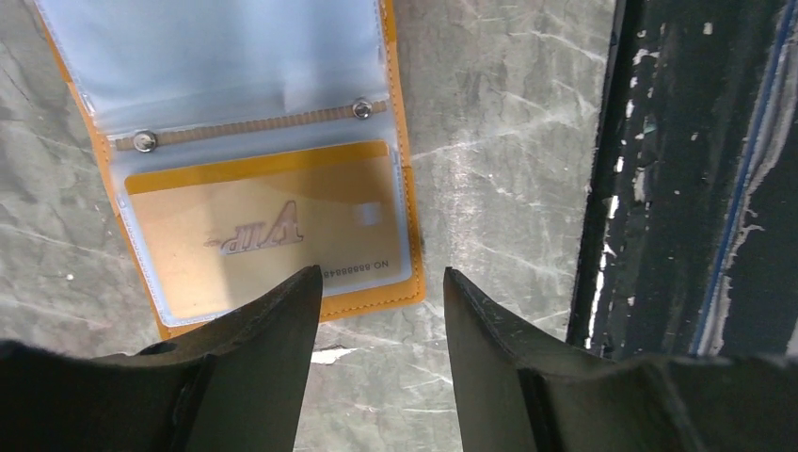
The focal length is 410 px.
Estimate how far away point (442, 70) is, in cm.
14.7
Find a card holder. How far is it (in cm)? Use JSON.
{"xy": [239, 94], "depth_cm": 13.0}
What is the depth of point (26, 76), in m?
0.127
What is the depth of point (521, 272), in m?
0.179
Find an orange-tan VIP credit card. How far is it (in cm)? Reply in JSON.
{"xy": [247, 218], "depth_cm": 14.0}
